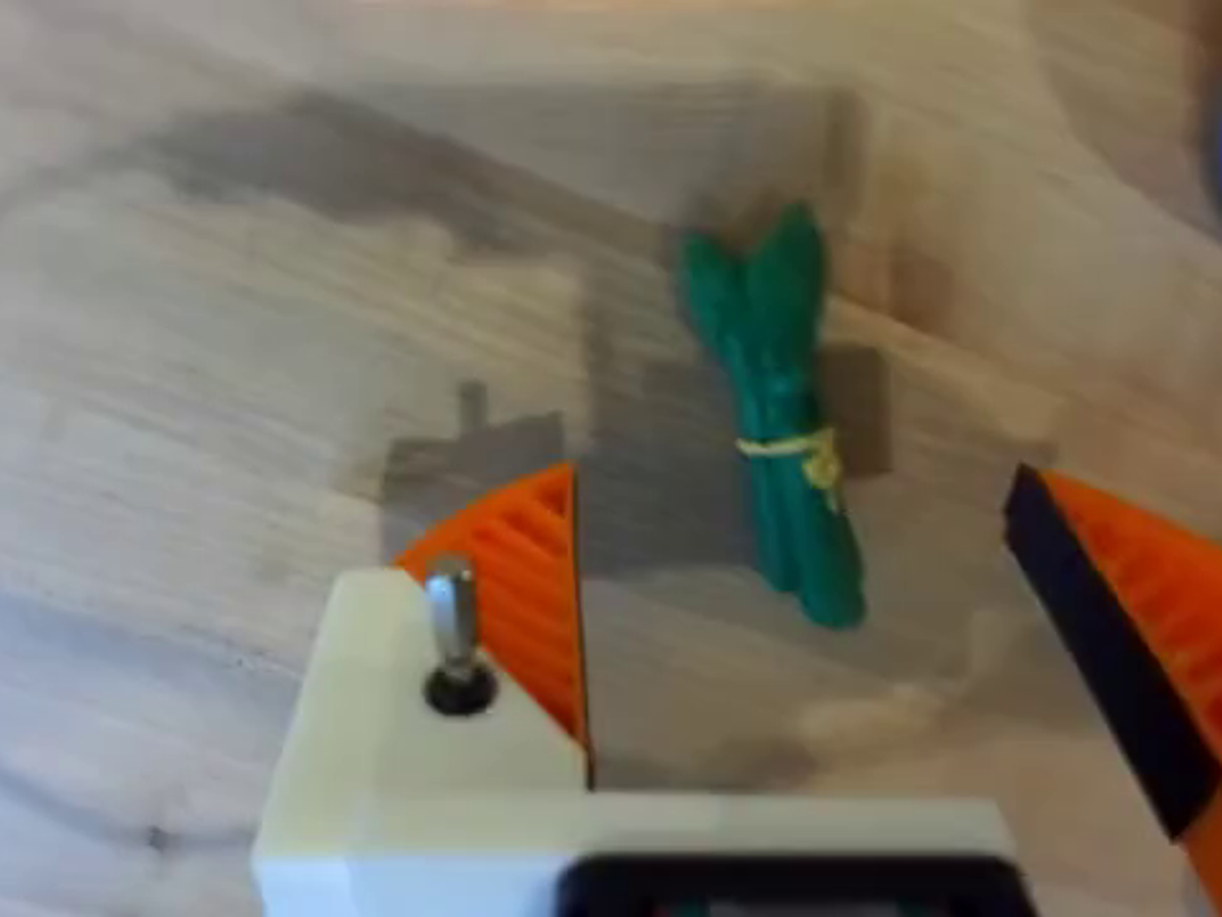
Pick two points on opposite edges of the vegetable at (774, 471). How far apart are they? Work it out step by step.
True size ≈ 8.5 cm
Endpoints: (750, 250), (788, 592)
Apparent size = √((788 − 750)² + (592 − 250)²) = 344 px
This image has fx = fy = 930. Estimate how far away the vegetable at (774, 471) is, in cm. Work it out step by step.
Distance = focal length × true size / apparent size = 930 × 8.5 / 344 = 23.0 cm
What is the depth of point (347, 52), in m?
0.212
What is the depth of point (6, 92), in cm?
20.6
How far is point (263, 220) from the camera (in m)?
0.218
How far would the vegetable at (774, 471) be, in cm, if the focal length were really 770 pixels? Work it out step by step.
Distance = focal length × true size / apparent size = 770 × 8.5 / 344 = 19.0 cm
